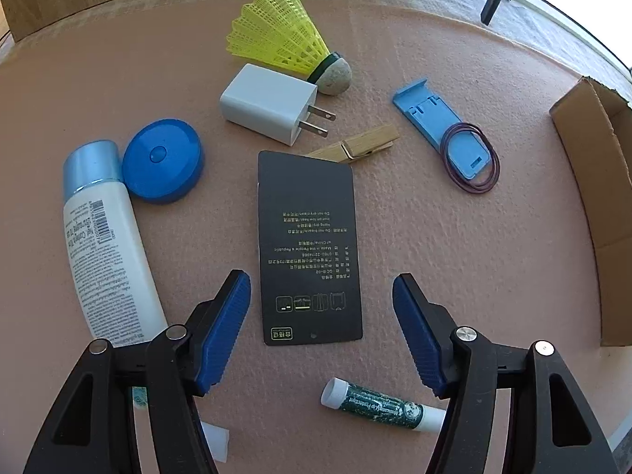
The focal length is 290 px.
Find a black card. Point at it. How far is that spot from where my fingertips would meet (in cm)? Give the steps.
Where the fingertips would meet: pixel (321, 273), depth: about 13.1 cm
Black card: pixel (309, 251), depth: about 13.8 cm
Forward = object depth - fingertip depth = 13.8 - 13.1 = 0.7 cm
Right of the fingertips: about -0.6 cm
Down from the fingertips: about -1.0 cm
Straight-line distance = sqrt(forward^2 + right^2 + down^2) = sqrt(0.7^2 + (-0.6)^2 + (-1.0)^2) = 1.4 cm
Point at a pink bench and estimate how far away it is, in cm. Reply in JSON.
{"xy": [413, 237], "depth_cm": 15.4}
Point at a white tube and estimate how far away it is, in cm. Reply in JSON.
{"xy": [107, 251], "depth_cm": 10.3}
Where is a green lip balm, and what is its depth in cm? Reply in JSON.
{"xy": [383, 406], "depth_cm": 10.8}
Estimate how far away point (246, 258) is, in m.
0.139
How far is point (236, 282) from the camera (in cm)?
10.4
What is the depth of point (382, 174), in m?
0.165
